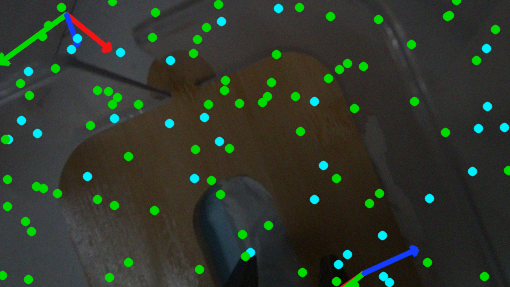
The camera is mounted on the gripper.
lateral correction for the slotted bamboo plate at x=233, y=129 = left
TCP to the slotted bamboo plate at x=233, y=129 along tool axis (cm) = 2
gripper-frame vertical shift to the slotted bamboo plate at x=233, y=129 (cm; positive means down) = -4
